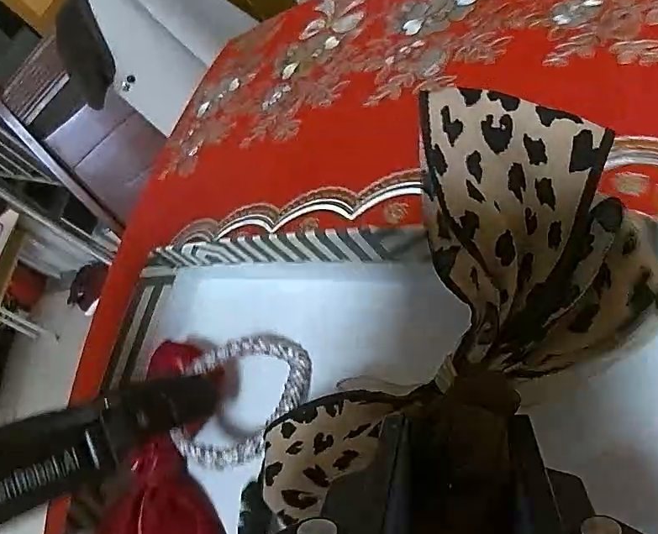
The depth of the spot at <27, 236> is 2.22 metres.
Looking through the camera, the spot at <48, 285> is about 2.78 metres away.
As far as I can tell, the spot at <186, 269> is 0.27 metres from the camera.
Of the spot at <653, 413> and the spot at <309, 44>, the one sitting further away is the spot at <309, 44>.
For the spot at <82, 239> versus the spot at <656, 210>, closer to the camera is the spot at <656, 210>.
The estimated distance from the spot at <27, 236> to the spot at <653, 413> is 2.63 metres.
